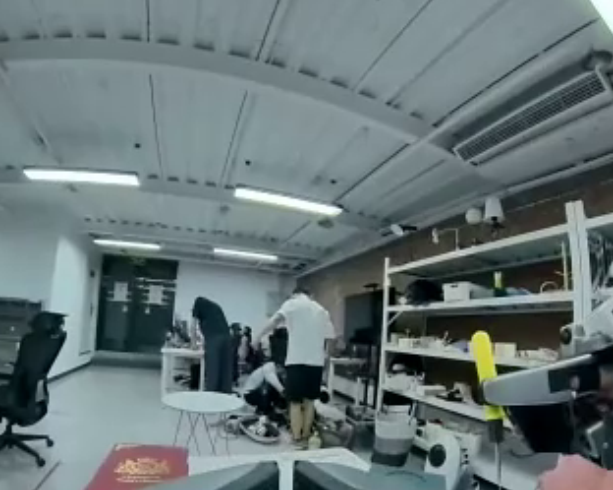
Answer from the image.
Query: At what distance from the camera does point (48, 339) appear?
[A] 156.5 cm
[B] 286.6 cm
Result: A
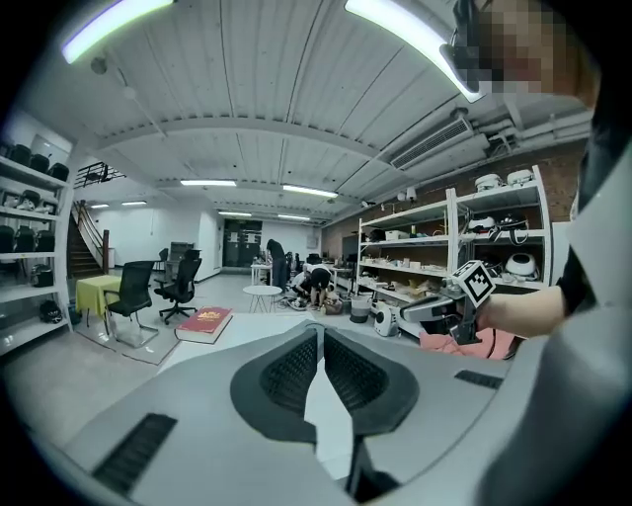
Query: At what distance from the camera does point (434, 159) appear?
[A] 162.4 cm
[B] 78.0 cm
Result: A
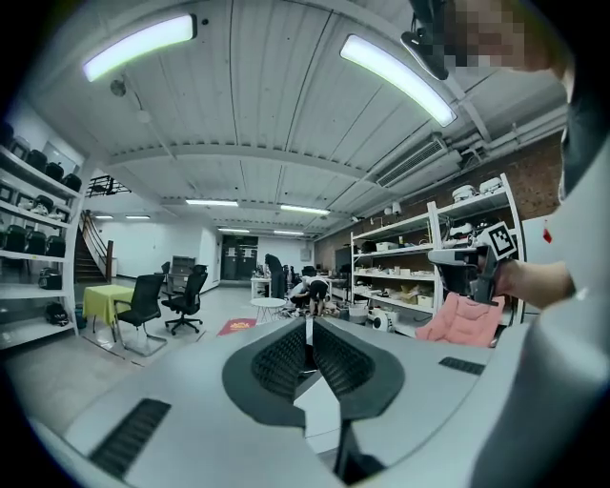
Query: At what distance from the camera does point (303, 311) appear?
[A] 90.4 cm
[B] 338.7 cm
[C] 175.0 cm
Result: B
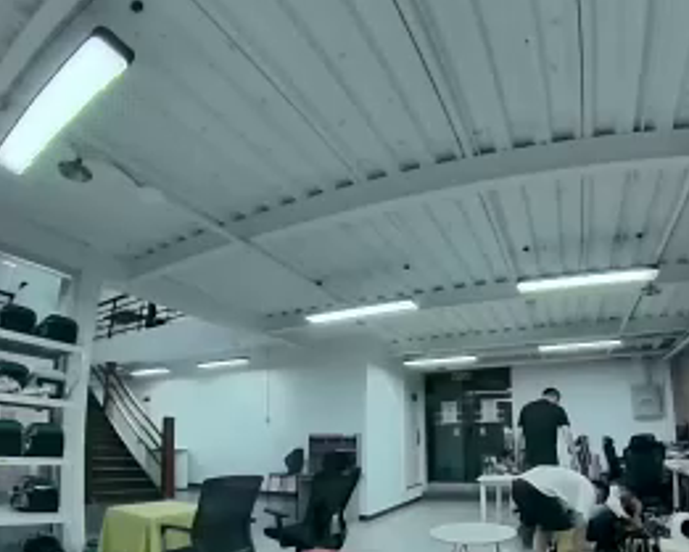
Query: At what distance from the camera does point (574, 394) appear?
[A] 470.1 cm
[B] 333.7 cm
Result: A
